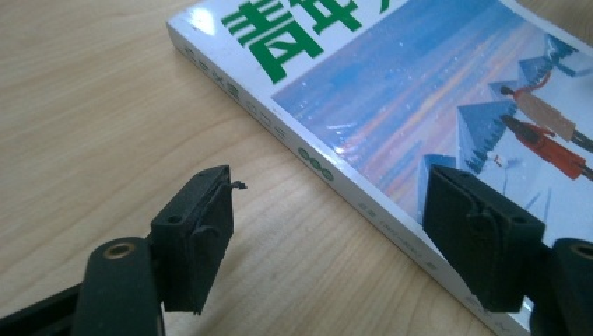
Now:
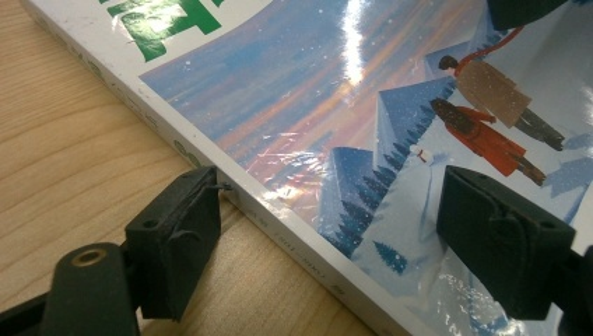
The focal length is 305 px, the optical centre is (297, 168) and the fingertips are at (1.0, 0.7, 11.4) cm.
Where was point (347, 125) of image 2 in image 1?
[434, 135]
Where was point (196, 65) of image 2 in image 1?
[310, 85]
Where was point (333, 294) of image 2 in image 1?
[424, 269]
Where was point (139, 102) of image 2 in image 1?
[272, 118]
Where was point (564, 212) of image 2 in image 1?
out of view
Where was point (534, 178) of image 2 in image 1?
out of view
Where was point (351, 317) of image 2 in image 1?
[438, 287]
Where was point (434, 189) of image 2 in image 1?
[508, 189]
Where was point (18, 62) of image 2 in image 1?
[172, 83]
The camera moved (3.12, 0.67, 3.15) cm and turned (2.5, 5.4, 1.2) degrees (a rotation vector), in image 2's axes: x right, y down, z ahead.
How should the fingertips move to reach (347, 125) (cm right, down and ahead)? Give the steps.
Match in image 1: (434, 135)
Lens distortion: small
Without the rotation = (434, 135) rotated by (-2.5, -5.4, -1.2) degrees = (400, 147)
Disparity in x = 400 - 347 = 53 px
Pixels from centre = 400 - 297 = 103 px
Depth = (focal length * move right - pixels from centre * move ahead) / disparity = (305 * 3.12 - 103 * 3.15) / 53 = (951.6 - 324.45) / 53 = 627.15 / 53 = 11.8 cm
Right of the camera = (x - centre x) * depth / focal length = (347 - 297) * 11.8 / 305 = 1.9 cm
Down from the camera = (y - centre y) * depth / focal length = (125 - 168) * 11.8 / 305 = -1.7 cm
Offset = (right, down, depth) - fingertips = (1.9, -1.7, 11.8) - (1.0, 0.7, 11.4) = (0.9, -2.4, 0.4) cm
Between the fingers? no
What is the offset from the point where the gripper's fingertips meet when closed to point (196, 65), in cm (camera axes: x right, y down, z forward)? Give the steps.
Match in image 1: (310, 85)
Lens distortion: small
Without the rotation = (310, 85) rotated by (-2.5, -5.4, -1.2) degrees = (280, 99)
Disparity in x = 280 - 196 = 84 px
Pixels from centre = 280 - 297 = -17 px
Depth = (focal length * move right - pixels from centre * move ahead) / disparity = (305 * 3.12 - (-17) * 3.15) / 84 = (951.6 - (-53.55)) / 84 = 1005.15 / 84 = 12.0 cm
Right of the camera = (x - centre x) * depth / focal length = (196 - 297) * 12.0 / 305 = -4.0 cm
Down from the camera = (y - centre y) * depth / focal length = (65 - 168) * 12.0 / 305 = -4.1 cm
Offset = (right, down, depth) - fingertips = (-4.0, -4.1, 12.0) - (1.0, 0.7, 11.4) = (-5.0, -4.8, 0.6) cm
Between the fingers? no
